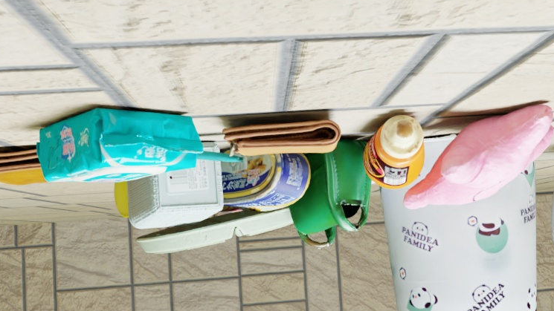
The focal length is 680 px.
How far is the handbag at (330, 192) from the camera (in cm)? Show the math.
Edges: (331, 151), (331, 243)
True size ≈ 11.1 cm
Size in the image = 243 - 151 = 92 px
Distance from the camera = focal length * true size / size in the image = 680 * 11.1 / 92 = 82.0 cm
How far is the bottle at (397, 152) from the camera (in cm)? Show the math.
Edges: (394, 115), (393, 189)
True size ≈ 7.6 cm
Size in the image = sqrt((394 - 393)^2 + (189 - 115)^2) = 74 px
Distance from the camera = focal length * true size / size in the image = 680 * 7.6 / 74 = 69.8 cm
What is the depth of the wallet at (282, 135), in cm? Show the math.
Edges: (225, 139), (341, 130)
True size ≈ 11.3 cm
Size in the image = sqrt((341 - 225)^2 + (139 - 130)^2) = 116 px
Distance from the camera = focal length * true size / size in the image = 680 * 11.3 / 116 = 66.2 cm
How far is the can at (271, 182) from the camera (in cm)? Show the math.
Edges: (222, 185), (309, 181)
True size ≈ 10.5 cm
Size in the image = sqrt((309 - 222)^2 + (185 - 181)^2) = 87 px
Distance from the camera = focal length * true size / size in the image = 680 * 10.5 / 87 = 82.1 cm
